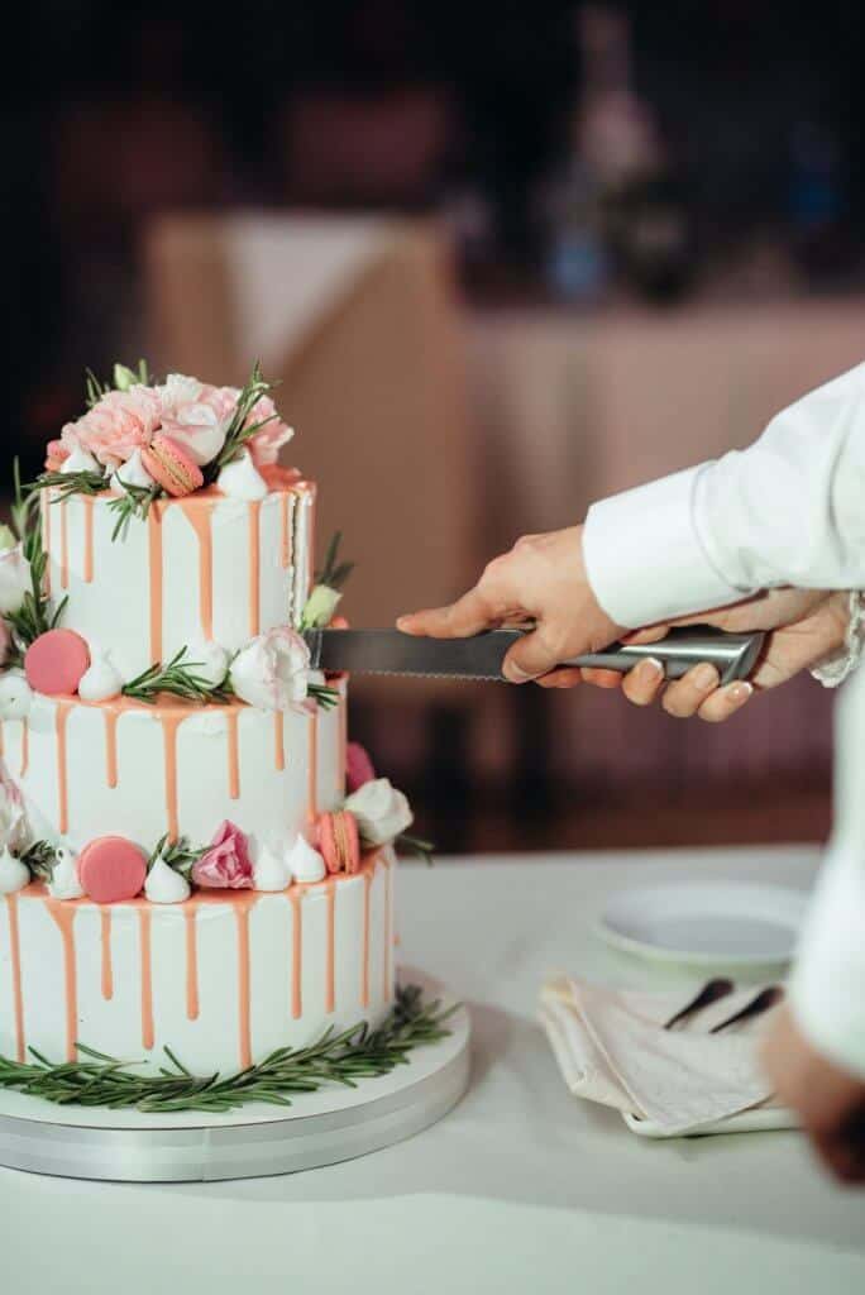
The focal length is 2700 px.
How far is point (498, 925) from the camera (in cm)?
211.1
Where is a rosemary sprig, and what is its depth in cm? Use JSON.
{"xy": [177, 683], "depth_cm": 172.2}
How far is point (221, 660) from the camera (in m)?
1.728
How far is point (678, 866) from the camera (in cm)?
226.7
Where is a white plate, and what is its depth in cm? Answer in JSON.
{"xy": [706, 923], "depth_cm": 210.6}
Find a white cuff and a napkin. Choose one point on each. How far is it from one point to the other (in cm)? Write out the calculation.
White cuff: at (651, 554), depth ≈ 169.1 cm
Napkin: at (654, 1055), depth ≈ 181.4 cm
Difference in the image plane ≈ 33.2 cm
Depth difference = 181.4 - 169.1 = 12.3 cm
Total distance = sqrt(difference in the image plane^2 + depth difference^2) = sqrt(33.2^2 + 12.3^2) = 35.4 cm
